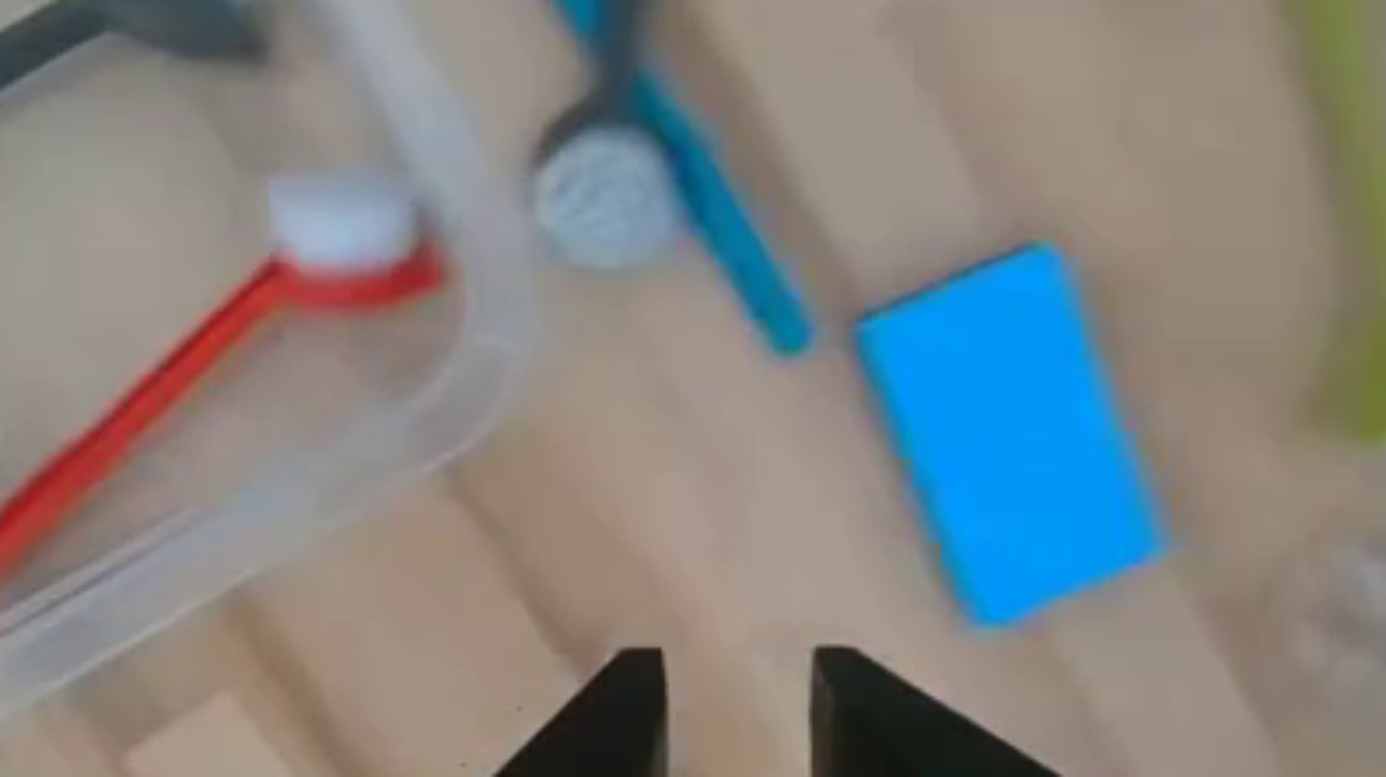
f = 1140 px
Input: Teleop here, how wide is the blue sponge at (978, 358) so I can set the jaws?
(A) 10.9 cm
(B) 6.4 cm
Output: B
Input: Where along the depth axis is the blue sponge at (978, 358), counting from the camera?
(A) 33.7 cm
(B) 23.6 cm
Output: A
